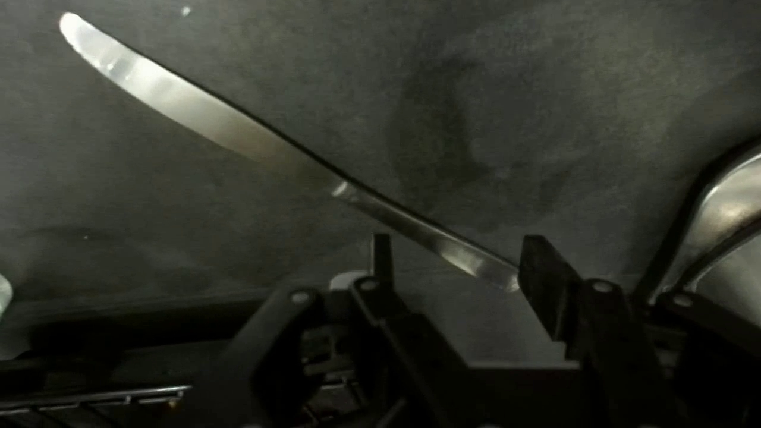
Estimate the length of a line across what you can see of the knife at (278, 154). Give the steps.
Real span ≈ 22.2 cm
Edge pixels: (61, 31), (516, 290)
Span in pixels = √((516 - 61)² + (290 - 31)²) = 524 px
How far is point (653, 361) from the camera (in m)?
0.088
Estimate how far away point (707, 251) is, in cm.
18.6
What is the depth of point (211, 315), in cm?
24.9
